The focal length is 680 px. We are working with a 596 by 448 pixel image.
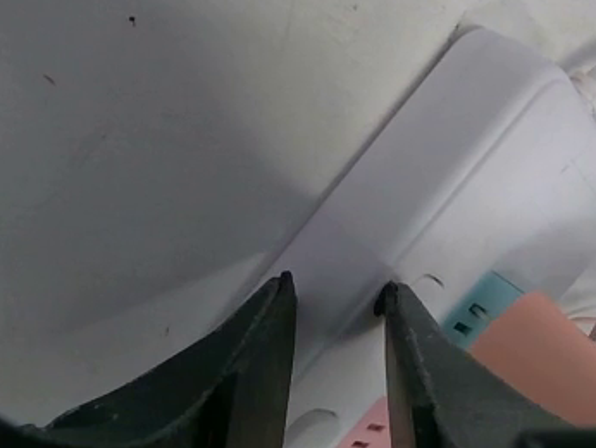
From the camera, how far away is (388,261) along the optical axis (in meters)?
0.14

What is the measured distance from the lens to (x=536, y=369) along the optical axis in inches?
5.71

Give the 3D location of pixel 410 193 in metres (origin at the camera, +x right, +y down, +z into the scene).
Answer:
(0.025, -0.007, 0.145)

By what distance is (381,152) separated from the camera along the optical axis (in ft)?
0.51

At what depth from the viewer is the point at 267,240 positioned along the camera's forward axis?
0.531 feet

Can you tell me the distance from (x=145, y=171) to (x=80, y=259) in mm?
22

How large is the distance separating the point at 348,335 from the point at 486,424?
0.260 feet

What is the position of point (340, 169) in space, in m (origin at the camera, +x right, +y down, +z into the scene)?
(0.010, -0.013, 0.161)

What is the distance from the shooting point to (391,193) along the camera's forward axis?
14.9 centimetres

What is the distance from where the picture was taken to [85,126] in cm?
12.4

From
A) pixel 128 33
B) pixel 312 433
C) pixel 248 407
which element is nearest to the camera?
pixel 248 407

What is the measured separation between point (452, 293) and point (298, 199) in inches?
1.68

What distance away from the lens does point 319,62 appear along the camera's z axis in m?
0.14

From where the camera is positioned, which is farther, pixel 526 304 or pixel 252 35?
pixel 526 304

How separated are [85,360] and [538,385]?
0.329 feet

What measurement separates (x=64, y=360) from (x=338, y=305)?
61mm

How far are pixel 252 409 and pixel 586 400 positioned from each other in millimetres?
79

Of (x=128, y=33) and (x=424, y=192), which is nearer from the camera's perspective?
(x=128, y=33)

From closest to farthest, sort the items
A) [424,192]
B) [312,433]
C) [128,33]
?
1. [128,33]
2. [424,192]
3. [312,433]

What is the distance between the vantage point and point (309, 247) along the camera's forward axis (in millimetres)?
159

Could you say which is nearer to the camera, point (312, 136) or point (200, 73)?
point (200, 73)

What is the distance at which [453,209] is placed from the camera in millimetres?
143

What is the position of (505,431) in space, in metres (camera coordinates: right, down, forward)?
(0.022, 0.022, 0.071)
